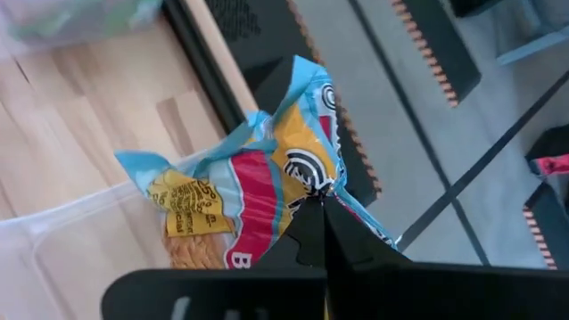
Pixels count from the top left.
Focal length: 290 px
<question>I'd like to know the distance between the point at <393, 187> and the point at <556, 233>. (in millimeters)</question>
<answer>Best guess: 1439 millimeters.</answer>
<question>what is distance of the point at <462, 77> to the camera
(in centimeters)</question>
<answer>Close to 184.3 centimeters.</answer>
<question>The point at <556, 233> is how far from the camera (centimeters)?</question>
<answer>Maybe 192.0 centimeters.</answer>
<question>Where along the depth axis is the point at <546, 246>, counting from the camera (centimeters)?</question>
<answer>The camera is 185.2 centimeters from the point at <546, 246>.</answer>
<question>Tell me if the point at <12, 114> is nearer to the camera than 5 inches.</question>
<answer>No</answer>
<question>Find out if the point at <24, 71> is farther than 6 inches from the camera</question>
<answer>Yes</answer>
